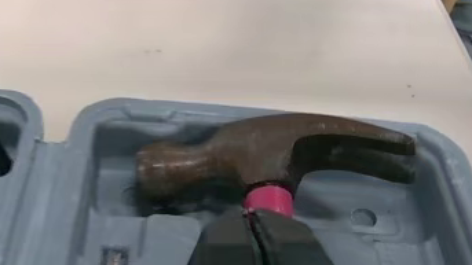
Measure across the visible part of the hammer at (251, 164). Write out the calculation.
Real span ≈ 7.9 cm
Edges: (136, 164), (410, 164)
Apparent span = 410 - 136 = 274 px
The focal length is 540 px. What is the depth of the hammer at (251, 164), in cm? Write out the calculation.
Depth = focal length · real span / apparent span = 540 · 7.9 / 274 = 15.6 cm
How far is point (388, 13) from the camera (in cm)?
25.0
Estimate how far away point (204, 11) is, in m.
0.239
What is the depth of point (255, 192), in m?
0.143
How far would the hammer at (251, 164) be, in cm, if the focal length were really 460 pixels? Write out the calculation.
Depth = focal length · real span / apparent span = 460 · 7.9 / 274 = 13.3 cm
